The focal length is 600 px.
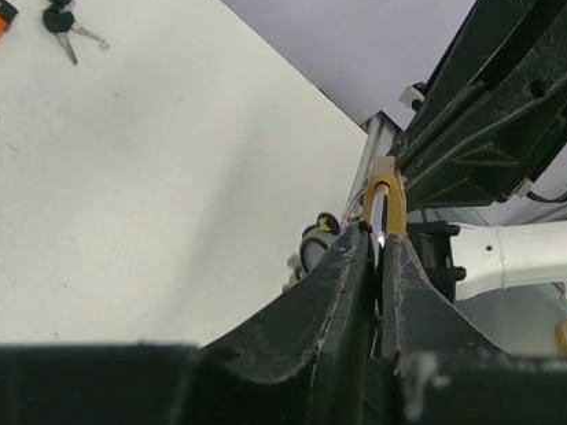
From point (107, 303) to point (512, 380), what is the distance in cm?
50.6

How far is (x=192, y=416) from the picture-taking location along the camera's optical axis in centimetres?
4.0

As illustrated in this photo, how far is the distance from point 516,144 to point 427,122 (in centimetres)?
5.1

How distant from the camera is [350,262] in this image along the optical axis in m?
0.117

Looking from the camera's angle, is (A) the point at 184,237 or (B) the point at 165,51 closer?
(A) the point at 184,237

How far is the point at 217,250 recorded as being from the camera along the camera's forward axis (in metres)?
0.594

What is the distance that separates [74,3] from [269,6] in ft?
0.836

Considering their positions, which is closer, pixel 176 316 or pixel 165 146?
pixel 176 316

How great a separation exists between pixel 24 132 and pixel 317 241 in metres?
0.303

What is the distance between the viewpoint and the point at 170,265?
0.557 m

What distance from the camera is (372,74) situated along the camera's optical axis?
80.8 centimetres

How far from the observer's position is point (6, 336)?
0.459 m

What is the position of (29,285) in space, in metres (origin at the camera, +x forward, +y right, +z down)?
(0.481, -0.182, 0.053)

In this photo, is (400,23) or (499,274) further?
(400,23)

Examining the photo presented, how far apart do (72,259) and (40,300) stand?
0.040m

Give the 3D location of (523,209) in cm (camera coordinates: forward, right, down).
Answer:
(75.1, 31.9, -0.3)

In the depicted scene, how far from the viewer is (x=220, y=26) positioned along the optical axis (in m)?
0.718

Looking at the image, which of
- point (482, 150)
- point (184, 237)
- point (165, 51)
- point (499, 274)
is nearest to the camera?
point (482, 150)

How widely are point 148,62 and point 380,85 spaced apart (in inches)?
13.00

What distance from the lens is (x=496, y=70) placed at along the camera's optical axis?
23.2cm

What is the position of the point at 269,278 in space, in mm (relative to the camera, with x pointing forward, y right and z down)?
(619, -11, 66)

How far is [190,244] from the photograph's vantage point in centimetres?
57.7

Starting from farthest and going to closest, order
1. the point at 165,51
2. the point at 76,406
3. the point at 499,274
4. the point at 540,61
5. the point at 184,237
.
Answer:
the point at 165,51 > the point at 184,237 > the point at 499,274 > the point at 540,61 > the point at 76,406
